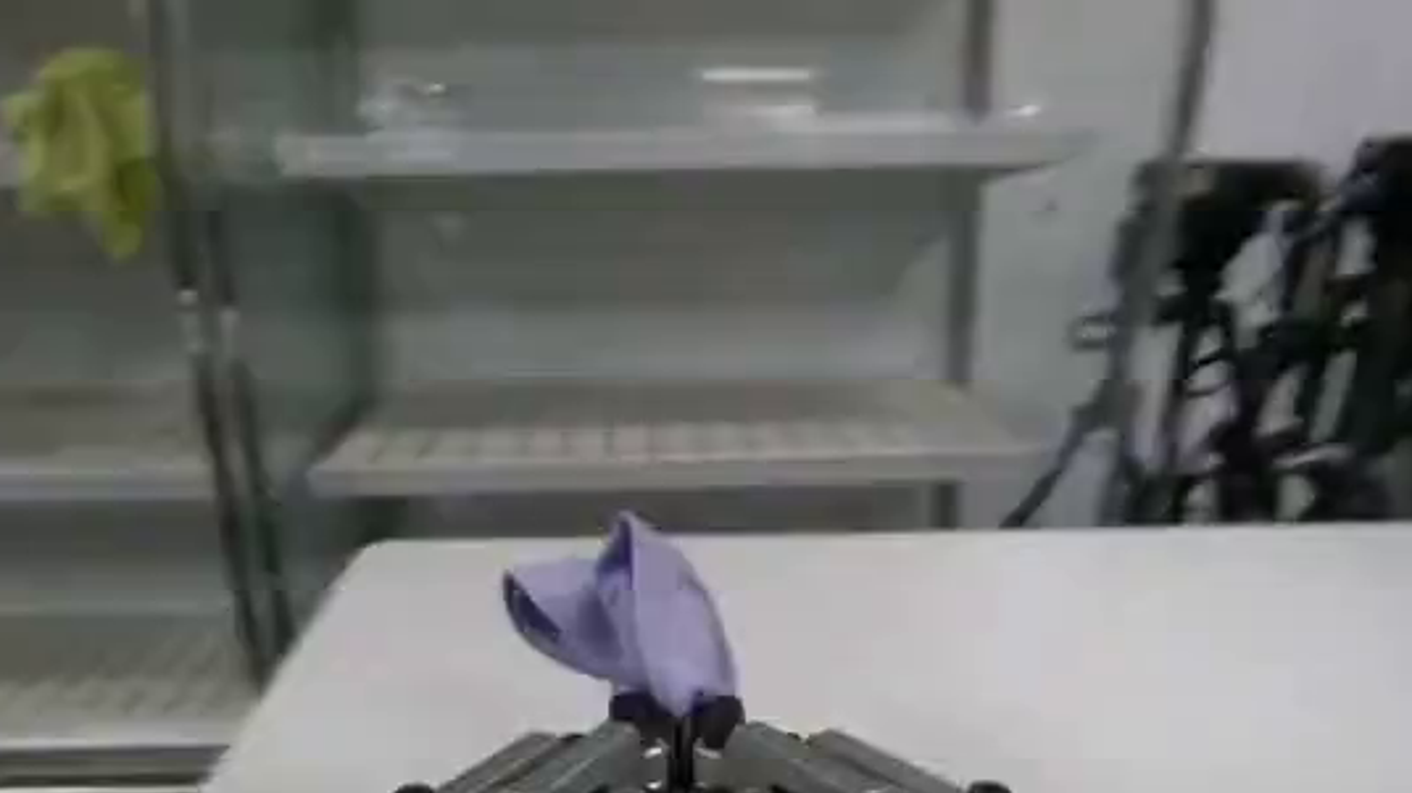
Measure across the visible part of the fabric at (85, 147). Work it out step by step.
Physical span ~ 20.6 cm
Edges: (65, 53), (107, 252)
Apparent span = sqrt((107 - 65)**2 + (252 - 53)**2) = 203 px
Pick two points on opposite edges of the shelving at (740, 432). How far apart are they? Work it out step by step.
Physical span ~ 89.9 cm
Edges: (343, 441), (1019, 427)
Apparent span = sqrt((1019 - 343)**2 + (441 - 427)**2) = 676 px
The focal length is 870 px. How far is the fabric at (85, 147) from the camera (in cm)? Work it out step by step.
Depth = focal length * physical span / apparent span = 870 * 20.6 / 203 = 88.3 cm
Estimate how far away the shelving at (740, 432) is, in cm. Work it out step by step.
Depth = focal length * physical span / apparent span = 870 * 89.9 / 676 = 115.7 cm
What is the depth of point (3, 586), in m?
1.458
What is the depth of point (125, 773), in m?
1.113
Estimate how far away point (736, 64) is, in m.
1.257
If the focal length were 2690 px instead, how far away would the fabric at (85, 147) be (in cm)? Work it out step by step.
Depth = focal length * physical span / apparent span = 2690 * 20.6 / 203 = 273.0 cm
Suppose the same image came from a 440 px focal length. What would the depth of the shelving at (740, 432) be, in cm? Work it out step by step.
Depth = focal length * physical span / apparent span = 440 * 89.9 / 676 = 58.5 cm
